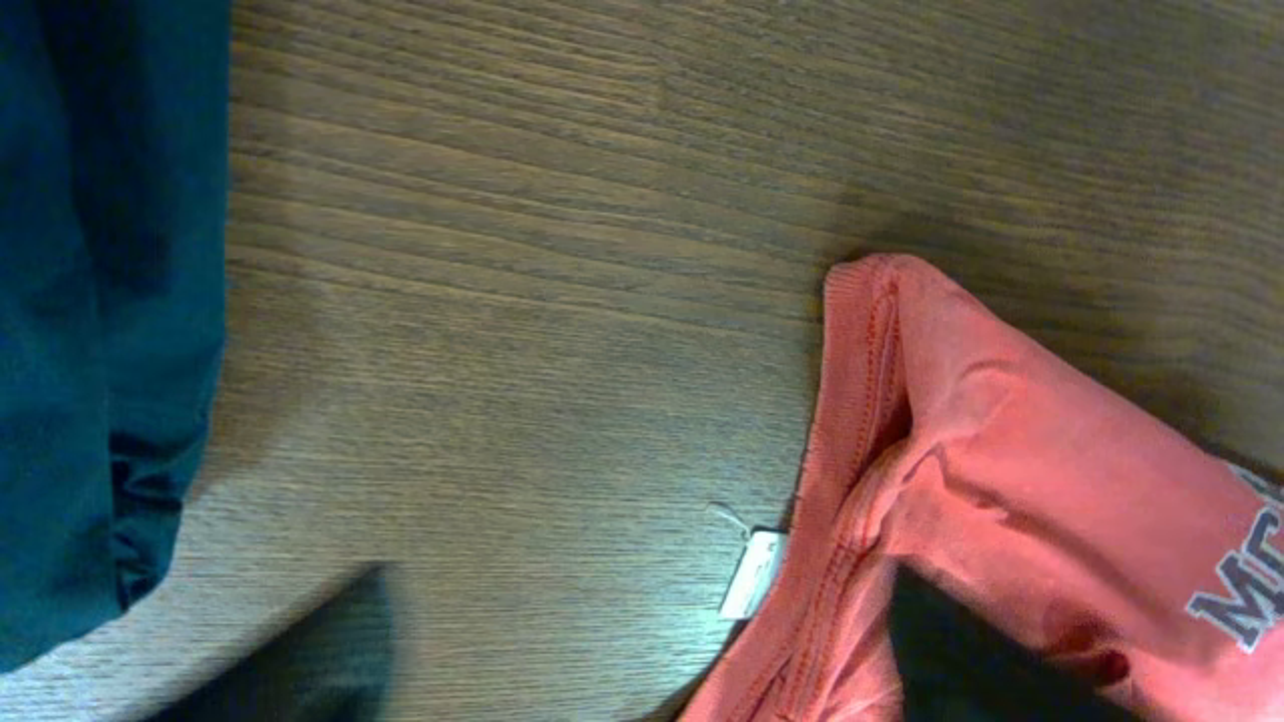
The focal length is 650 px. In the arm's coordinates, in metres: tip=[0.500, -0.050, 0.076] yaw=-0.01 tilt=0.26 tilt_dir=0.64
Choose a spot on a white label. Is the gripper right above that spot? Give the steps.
White label: pixel (765, 550)
Going straight down, the gripper lands at: (577, 399)
Error right in the image ≈ 0.058 m
Error up in the image ≈ -0.054 m
Image right, in the arm's axes = (cos(yaw), sin(yaw)) = (cos(-0.01), sin(-0.01)) = (1.000, -0.010)
Image up, in the arm's axes = (-sin(yaw), cos(yaw)) = (0.010, 1.000)
Move = error right * image right + error up * image up = 0.058 * (1.000, -0.010) + (-0.054) * (0.010, 1.000) = (0.057, -0.055) m
Target = tip + move = (0.500, -0.050) + (0.057, -0.055) = (0.557, -0.105) m
Length of the move = sqrt(0.057^2 + (-0.055)^2) = 0.079 m
Lined up (within 0.02 m)? 0.079 >= 0.02, so no
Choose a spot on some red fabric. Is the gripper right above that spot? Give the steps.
Red fabric: pixel (996, 480)
Going straight down, the gripper lands at: (577, 399)
Error right in the image ≈ 0.124 m
Error up in the image ≈ -0.030 m
Image right, in the arm's axes = (cos(yaw), sin(yaw)) = (cos(-0.01), sin(-0.01)) = (1.000, -0.010)
Image up, in the arm's axes = (-sin(yaw), cos(yaw)) = (0.010, 1.000)
Move = error right * image right + error up * image up = 0.124 * (1.000, -0.010) + (-0.030) * (0.010, 1.000) = (0.124, -0.031) m
Target = tip + move = (0.500, -0.050) + (0.124, -0.031) = (0.624, -0.081) m
Length of the move = sqrt(0.124^2 + (-0.031)^2) = 0.128 m
Lined up (within 0.02 m)? 0.128 >= 0.02, so no
